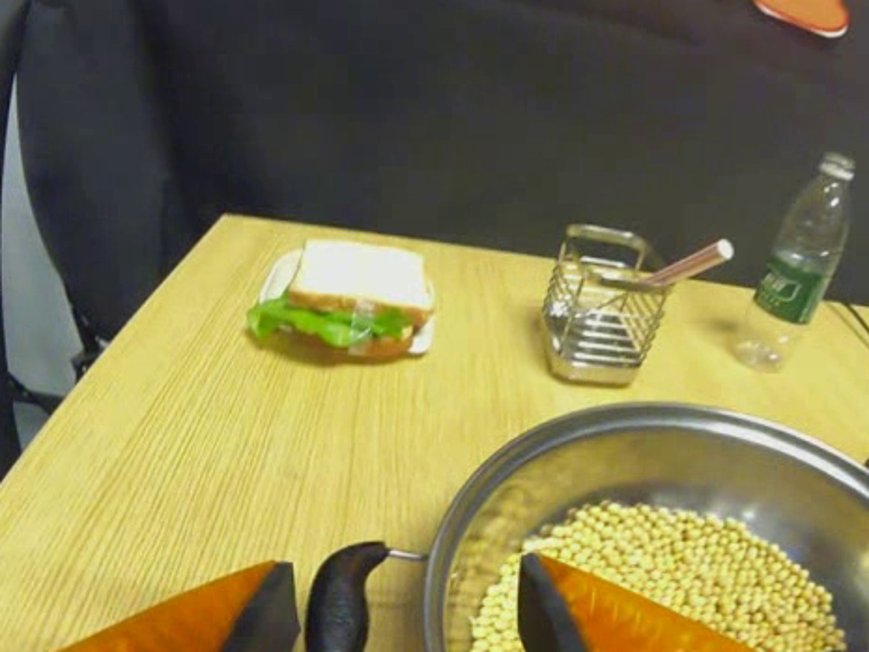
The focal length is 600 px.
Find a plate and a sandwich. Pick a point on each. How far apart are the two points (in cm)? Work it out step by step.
Plate: at (419, 346), depth ≈ 45.5 cm
Sandwich: at (354, 303), depth ≈ 43.0 cm
Difference across the image ≈ 6.1 cm
Depth difference = 45.5 − 43.0 = 2.5 cm
Straight-line distance = √(difference across the image² + depth difference²) = √(6.1² + 2.5²) = 6.6 cm
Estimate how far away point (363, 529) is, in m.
0.297
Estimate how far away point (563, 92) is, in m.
0.666
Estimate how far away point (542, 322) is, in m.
0.505
